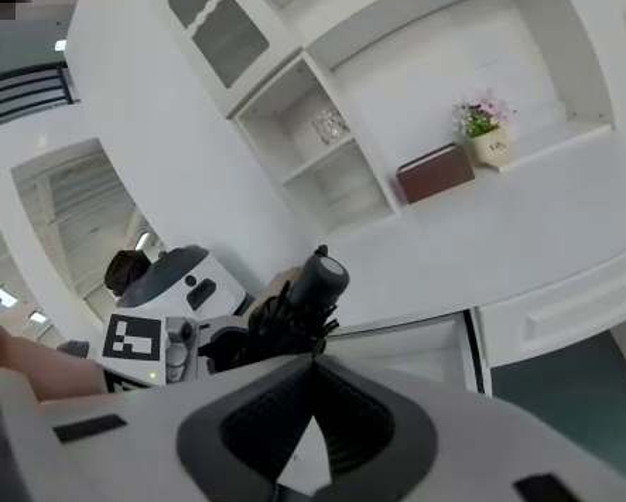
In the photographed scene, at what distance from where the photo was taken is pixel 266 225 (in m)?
1.028

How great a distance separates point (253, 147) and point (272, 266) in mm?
674

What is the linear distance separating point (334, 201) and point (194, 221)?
89.1 cm

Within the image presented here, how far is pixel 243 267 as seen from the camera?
1232mm

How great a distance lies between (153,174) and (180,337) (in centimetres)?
143.9

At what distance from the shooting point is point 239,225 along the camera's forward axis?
1.091 m

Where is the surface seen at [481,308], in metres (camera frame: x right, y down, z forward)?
(0.209, 0.072, 0.219)

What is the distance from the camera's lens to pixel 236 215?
1.065m

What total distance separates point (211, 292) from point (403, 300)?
89.9 centimetres

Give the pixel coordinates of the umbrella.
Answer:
[296,304]

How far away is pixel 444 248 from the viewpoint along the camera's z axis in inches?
13.38

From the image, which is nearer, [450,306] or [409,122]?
[450,306]

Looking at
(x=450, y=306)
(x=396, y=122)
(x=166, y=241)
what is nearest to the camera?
(x=450, y=306)

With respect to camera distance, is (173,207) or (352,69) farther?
(173,207)

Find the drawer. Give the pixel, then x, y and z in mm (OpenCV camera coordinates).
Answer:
[430, 345], at (241, 196, 384)

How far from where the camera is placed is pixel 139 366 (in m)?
0.153

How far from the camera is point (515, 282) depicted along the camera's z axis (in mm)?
199

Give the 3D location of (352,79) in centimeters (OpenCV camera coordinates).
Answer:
(13.0, -57.5, 59.9)

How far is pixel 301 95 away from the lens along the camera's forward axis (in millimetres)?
666
